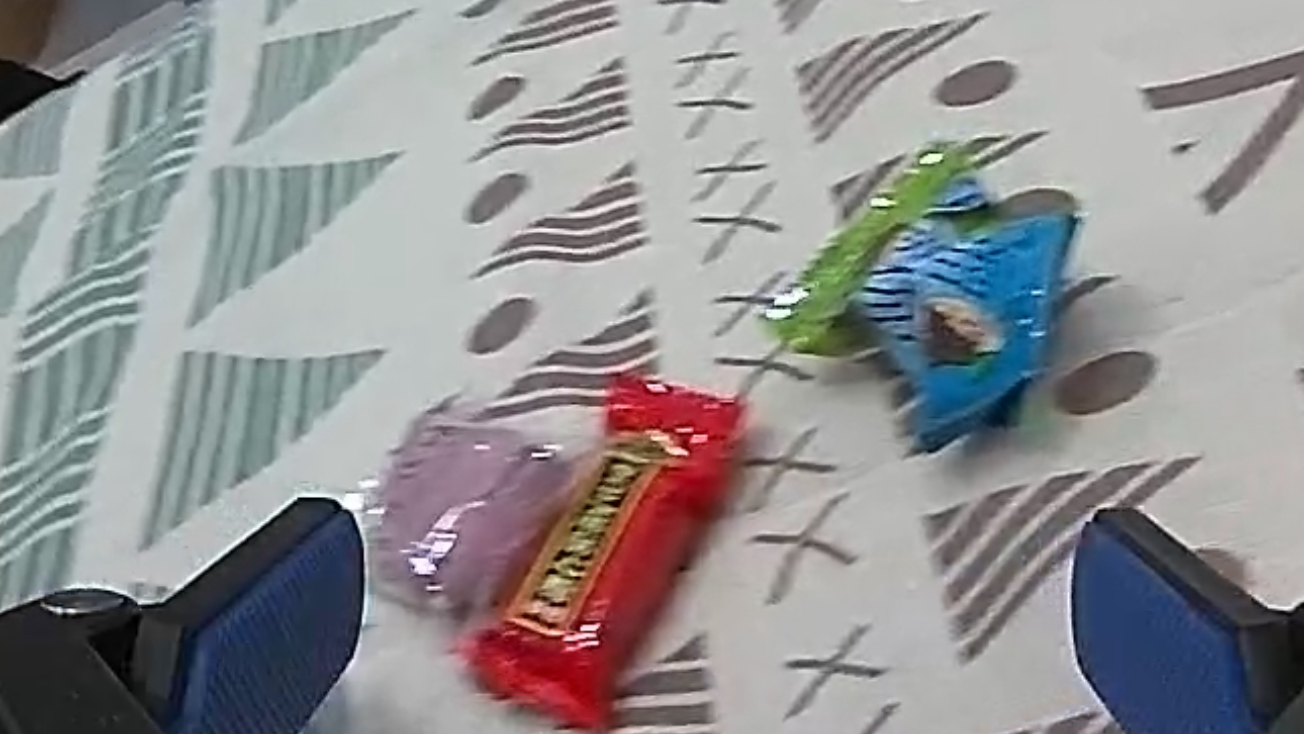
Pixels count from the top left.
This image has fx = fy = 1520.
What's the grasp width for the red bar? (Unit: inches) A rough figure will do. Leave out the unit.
1
